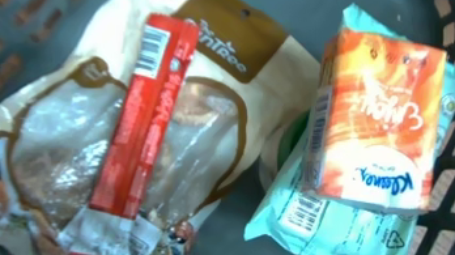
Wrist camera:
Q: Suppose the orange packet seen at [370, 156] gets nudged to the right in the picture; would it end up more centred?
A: no
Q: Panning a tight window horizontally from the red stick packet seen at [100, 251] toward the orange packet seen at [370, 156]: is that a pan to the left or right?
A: right
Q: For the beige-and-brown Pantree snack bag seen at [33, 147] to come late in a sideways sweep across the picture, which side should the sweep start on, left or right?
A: right
